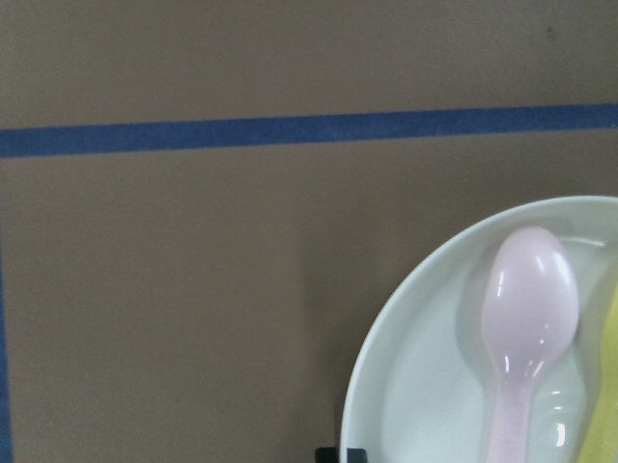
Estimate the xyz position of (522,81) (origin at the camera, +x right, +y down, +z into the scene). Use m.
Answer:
(0.082, -0.058, 0.171)

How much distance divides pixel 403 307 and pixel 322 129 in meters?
0.070

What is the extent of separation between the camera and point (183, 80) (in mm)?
160

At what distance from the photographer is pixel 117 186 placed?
15.9 centimetres

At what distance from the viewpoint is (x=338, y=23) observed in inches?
6.49

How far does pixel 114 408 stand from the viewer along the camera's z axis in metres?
0.160

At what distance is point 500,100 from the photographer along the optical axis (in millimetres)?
170

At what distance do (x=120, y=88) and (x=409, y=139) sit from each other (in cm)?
10.6

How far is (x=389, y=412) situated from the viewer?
155 millimetres

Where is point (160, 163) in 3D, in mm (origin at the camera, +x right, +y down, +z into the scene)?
(-53, -25, 160)

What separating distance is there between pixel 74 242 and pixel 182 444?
8.2 centimetres

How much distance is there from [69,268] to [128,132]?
52 millimetres

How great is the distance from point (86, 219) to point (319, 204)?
0.271 ft

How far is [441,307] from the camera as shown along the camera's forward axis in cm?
15.7

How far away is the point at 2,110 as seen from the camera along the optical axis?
0.509 feet

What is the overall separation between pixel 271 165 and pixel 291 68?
1.43 inches

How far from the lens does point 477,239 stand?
155 mm

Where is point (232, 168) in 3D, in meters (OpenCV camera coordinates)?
(-0.028, -0.024, 0.162)
